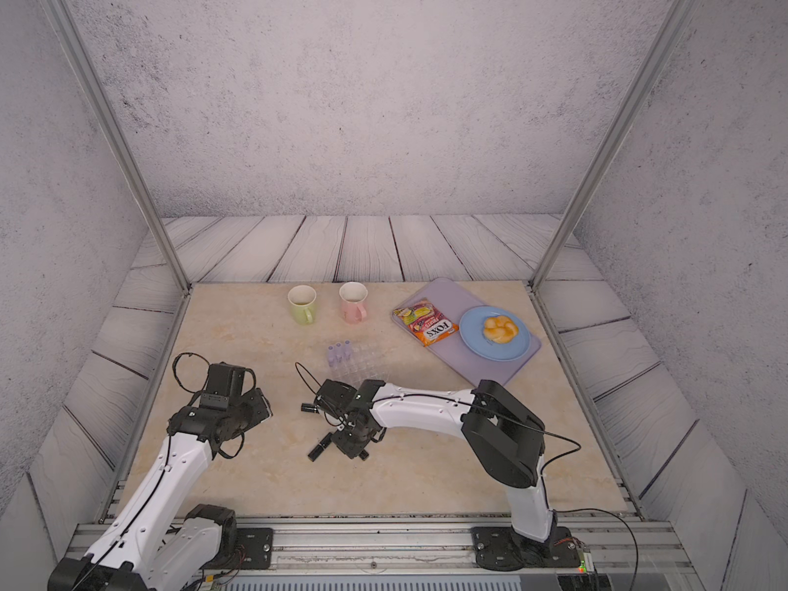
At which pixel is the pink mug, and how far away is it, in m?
(353, 295), 1.080 m
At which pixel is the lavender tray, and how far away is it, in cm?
(455, 301), 118.7 cm
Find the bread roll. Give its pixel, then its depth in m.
(500, 330), 1.065 m
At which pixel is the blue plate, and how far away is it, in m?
(471, 329), 1.088 m
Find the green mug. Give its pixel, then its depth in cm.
(302, 298), 108.3 cm
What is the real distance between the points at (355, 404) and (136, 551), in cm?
37.4
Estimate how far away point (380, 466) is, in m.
0.86
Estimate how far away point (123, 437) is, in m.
0.94
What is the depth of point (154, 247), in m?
1.11
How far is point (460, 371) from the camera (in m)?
1.02
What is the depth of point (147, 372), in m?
1.05
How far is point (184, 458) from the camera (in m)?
0.51
